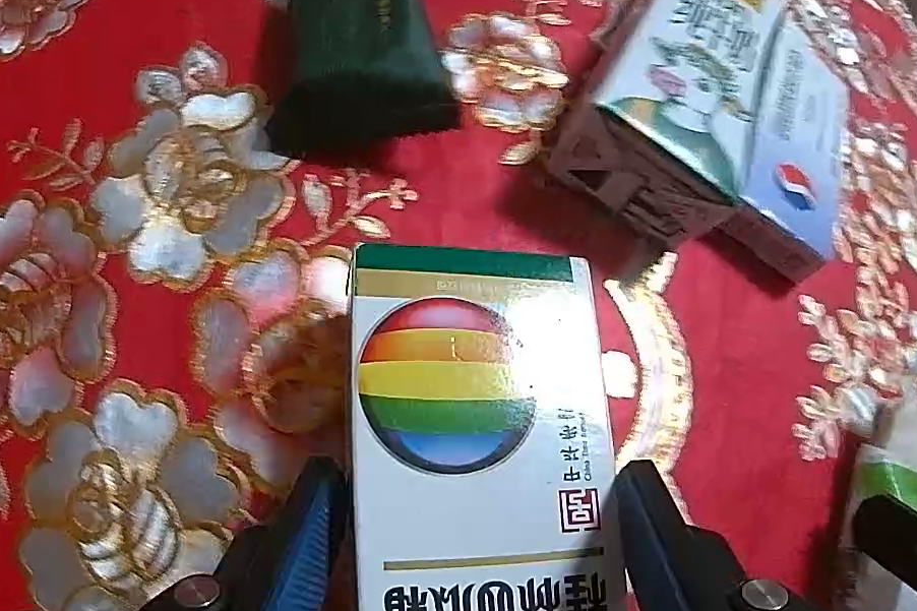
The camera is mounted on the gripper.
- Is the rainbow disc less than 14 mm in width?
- No
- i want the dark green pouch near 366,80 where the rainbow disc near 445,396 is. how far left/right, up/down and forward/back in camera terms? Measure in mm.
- 22 mm right, 73 mm down, 34 mm back
